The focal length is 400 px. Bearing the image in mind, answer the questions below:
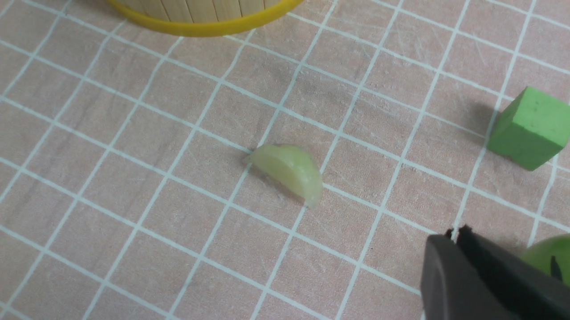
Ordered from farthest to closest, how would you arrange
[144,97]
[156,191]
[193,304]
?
1. [144,97]
2. [156,191]
3. [193,304]

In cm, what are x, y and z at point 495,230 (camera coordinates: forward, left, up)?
(27.5, -13.7, -4.2)

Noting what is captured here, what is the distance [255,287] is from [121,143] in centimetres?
14.6

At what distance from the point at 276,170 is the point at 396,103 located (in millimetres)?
109

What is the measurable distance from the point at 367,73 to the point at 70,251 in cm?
25.1

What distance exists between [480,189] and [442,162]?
1.23 inches

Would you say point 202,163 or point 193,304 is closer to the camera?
point 193,304

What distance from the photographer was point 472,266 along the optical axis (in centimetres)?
9.1

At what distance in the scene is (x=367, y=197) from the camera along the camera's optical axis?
284 mm

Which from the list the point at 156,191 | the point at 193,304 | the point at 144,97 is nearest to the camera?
the point at 193,304

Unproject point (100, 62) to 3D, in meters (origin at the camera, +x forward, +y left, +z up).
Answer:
(0.323, 0.153, 0.084)

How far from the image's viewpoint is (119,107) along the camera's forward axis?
310 mm

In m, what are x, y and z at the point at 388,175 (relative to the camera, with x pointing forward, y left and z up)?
(0.289, -0.068, -0.006)

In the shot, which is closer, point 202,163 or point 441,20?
point 202,163

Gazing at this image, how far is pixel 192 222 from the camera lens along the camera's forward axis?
281 millimetres

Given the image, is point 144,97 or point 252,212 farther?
point 144,97

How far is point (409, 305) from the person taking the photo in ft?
0.855

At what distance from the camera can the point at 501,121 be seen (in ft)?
0.950

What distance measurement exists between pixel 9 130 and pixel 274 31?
0.217 meters

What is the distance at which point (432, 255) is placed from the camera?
0.098 m

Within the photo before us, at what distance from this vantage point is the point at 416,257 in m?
0.270

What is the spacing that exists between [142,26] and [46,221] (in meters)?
0.167

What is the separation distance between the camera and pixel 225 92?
0.312 m
